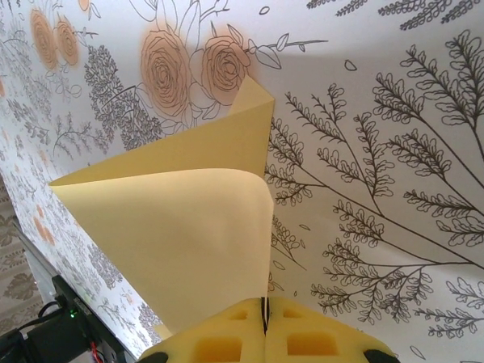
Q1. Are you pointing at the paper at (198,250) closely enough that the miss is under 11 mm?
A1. No.

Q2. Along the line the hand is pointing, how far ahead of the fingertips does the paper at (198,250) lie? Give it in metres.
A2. The paper at (198,250) is 0.036 m ahead.

